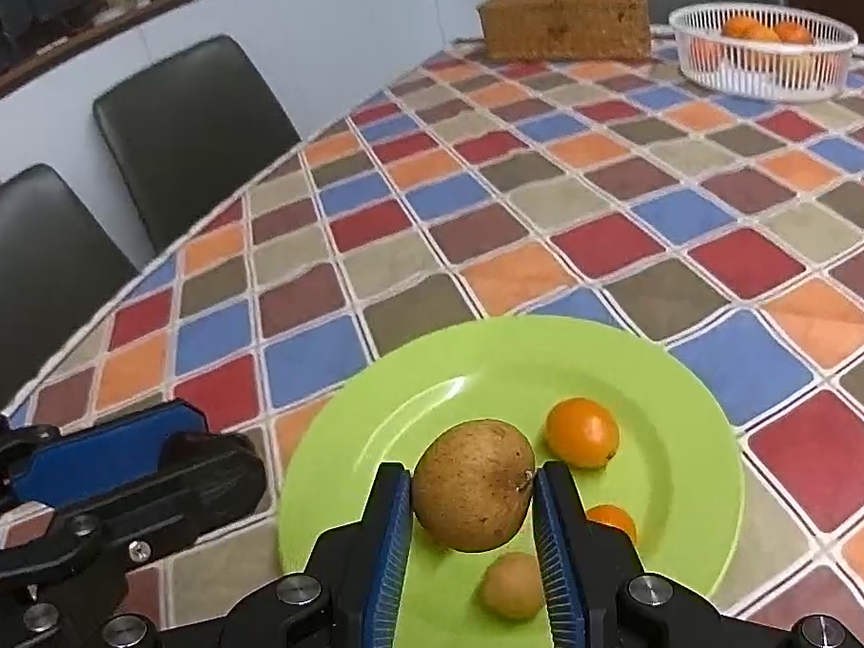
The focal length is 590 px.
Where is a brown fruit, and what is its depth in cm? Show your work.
Position in the image: (471, 482)
Endpoints: (473, 421), (473, 551)
Span in pixels = 551 − 421 = 130 px
Actual span ≈ 2.7 cm
Depth = focal length × actual span / span in pixels = 590 × 2.7 / 130 = 12.3 cm
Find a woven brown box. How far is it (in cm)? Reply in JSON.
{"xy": [545, 23], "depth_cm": 78.6}
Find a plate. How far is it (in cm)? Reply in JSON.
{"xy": [677, 474], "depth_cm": 25.2}
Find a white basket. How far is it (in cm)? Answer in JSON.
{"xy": [736, 67], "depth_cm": 62.8}
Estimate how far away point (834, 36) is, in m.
0.634
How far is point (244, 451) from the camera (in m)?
0.132
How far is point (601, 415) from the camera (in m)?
0.267
